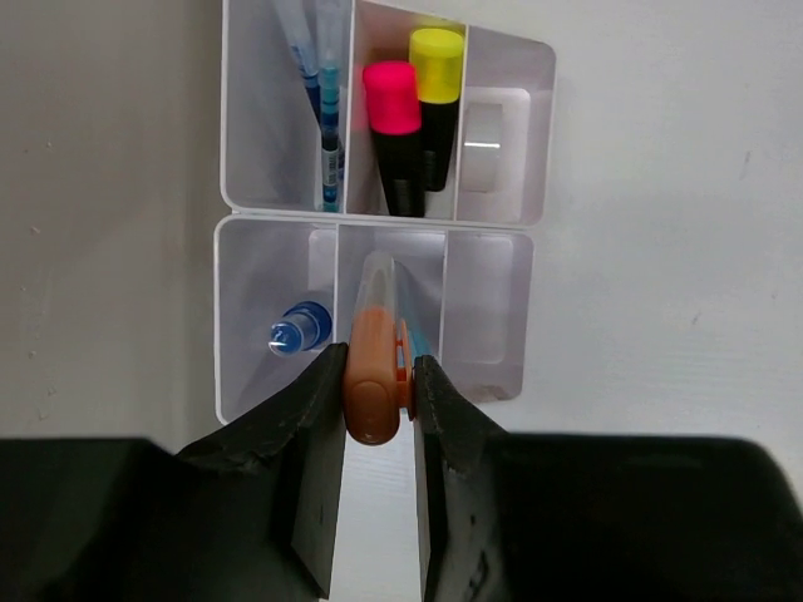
The pink cap, length end to end? A rough figure will do.

4cm

Which is farther from the spot the photo was taken from, the pink cap or the orange-capped tube?

the pink cap

1cm: is the pink cap wider than that?

yep

